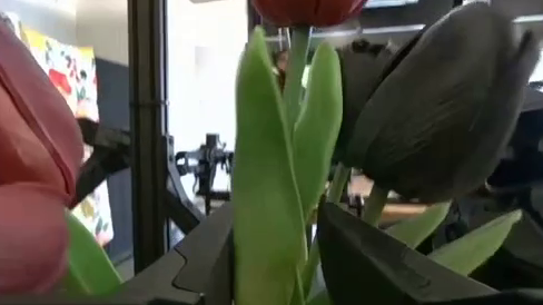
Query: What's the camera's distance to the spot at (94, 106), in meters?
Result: 2.85 m
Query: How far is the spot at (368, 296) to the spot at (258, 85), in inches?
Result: 2 in
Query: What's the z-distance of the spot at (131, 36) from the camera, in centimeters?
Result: 41 cm
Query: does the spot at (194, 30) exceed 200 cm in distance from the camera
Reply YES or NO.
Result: YES
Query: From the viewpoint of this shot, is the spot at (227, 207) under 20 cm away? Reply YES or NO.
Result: YES
